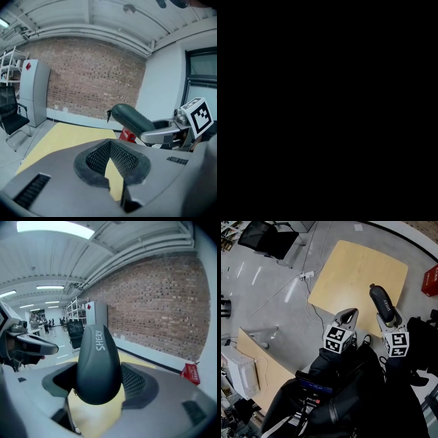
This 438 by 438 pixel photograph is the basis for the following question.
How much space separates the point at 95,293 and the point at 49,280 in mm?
1977

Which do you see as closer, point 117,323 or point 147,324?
point 147,324

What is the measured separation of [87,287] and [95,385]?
3626mm

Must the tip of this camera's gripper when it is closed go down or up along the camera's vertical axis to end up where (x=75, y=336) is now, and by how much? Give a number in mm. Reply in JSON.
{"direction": "down", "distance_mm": 144}

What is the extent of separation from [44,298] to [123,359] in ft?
18.652

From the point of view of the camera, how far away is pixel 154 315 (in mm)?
1253

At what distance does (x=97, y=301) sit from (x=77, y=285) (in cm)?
157.0

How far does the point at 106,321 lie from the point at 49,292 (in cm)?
402.2

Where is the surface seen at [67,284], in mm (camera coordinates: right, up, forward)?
(-2007, 2354, 2531)

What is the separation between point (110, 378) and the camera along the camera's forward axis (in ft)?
0.204

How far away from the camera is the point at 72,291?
2894 millimetres

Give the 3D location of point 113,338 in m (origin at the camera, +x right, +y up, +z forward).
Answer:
(0.186, -0.301, 2.220)

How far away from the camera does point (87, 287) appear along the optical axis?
8.464 feet

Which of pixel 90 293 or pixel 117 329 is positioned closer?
pixel 117 329

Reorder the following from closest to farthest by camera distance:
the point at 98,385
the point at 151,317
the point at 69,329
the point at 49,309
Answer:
1. the point at 98,385
2. the point at 151,317
3. the point at 69,329
4. the point at 49,309

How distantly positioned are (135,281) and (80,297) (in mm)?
3402

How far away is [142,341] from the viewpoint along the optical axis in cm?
155.4

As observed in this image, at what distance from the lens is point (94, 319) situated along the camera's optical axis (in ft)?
5.982

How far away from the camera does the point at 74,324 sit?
5.504 ft

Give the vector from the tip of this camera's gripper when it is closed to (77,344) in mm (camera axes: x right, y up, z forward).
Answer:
(-727, -312, 1311)

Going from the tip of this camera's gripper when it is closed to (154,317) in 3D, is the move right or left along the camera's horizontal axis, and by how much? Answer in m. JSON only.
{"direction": "right", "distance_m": 1.030}

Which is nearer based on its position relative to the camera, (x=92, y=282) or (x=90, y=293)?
(x=92, y=282)

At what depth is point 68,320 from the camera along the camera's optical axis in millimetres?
4441

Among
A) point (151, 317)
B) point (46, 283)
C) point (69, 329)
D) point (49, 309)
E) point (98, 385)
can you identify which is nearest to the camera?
point (98, 385)

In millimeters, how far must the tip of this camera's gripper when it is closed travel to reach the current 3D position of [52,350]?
112

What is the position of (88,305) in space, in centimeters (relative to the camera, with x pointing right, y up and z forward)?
(-63.4, 76.4, 188.9)

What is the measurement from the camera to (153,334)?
132.9cm
